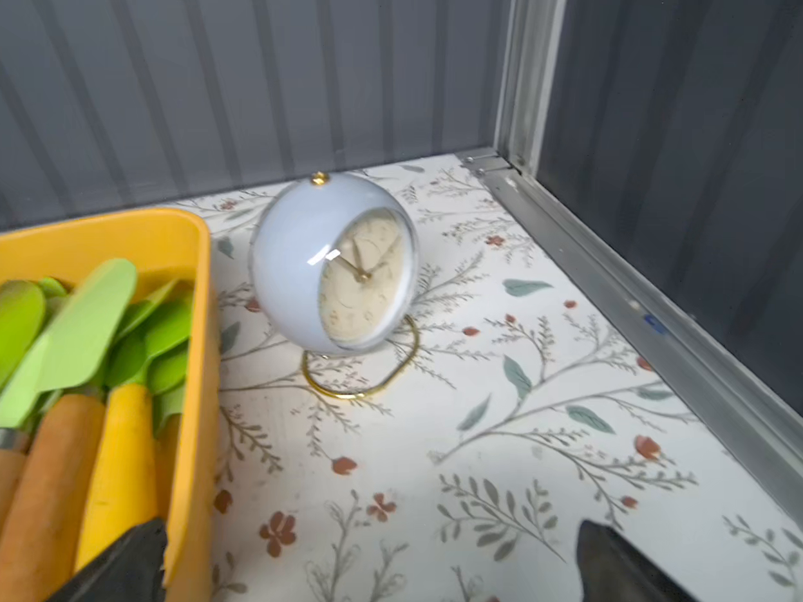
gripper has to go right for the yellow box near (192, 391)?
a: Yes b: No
b
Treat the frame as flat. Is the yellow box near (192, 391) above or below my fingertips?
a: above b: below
a
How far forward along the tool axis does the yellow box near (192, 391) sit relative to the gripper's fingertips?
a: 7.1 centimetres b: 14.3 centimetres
a
